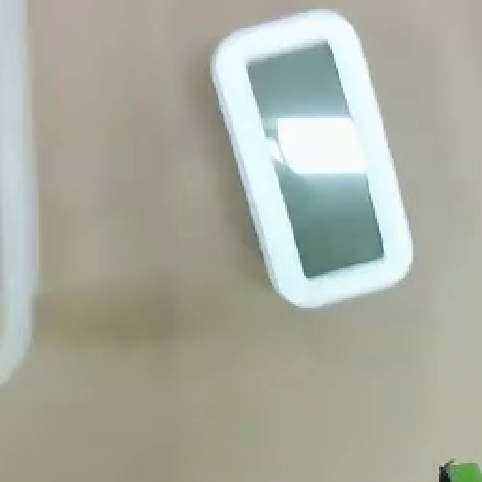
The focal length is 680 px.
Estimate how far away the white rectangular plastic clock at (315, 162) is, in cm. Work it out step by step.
Physical size: about 13.5 cm
Endpoints: (276, 22), (353, 296)
Size in the image = sqrt((353 - 276)^2 + (296 - 22)^2) = 285 px
Depth = focal length * physical size / size in the image = 680 * 13.5 / 285 = 32.2 cm
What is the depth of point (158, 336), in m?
0.378
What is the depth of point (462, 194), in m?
0.356
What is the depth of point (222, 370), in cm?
38.3
